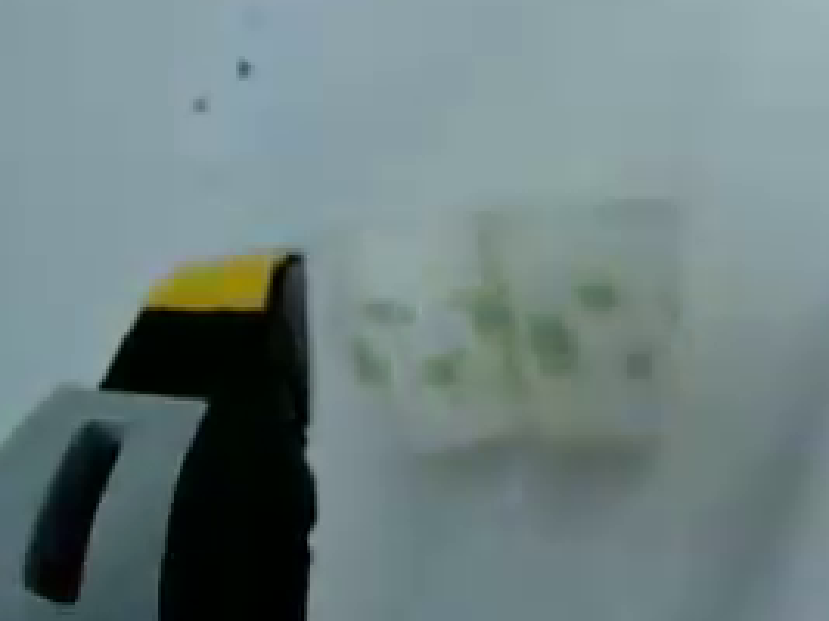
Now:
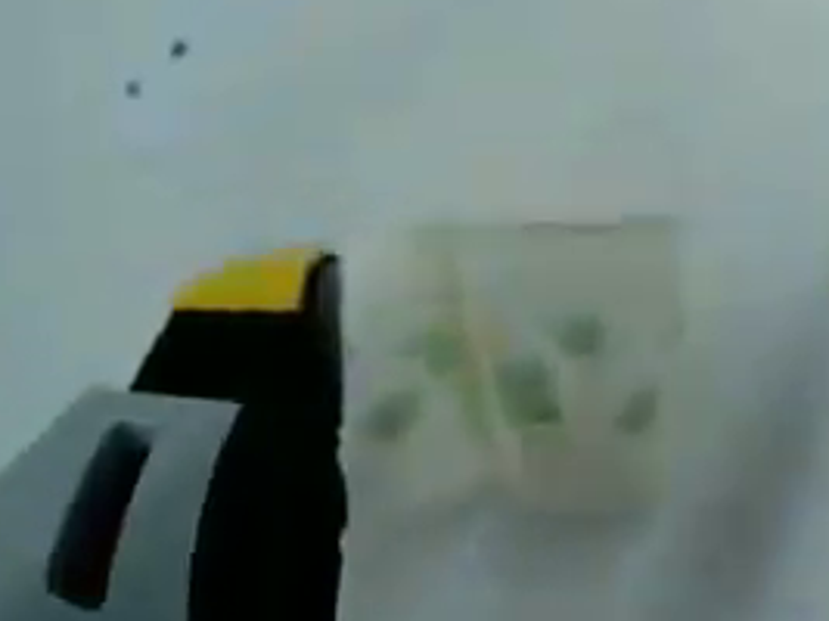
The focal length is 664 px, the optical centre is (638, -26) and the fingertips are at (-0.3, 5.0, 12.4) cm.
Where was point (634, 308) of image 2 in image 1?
[642, 276]
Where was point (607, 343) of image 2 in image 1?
[620, 304]
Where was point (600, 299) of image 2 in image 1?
[613, 266]
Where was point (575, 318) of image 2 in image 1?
[593, 282]
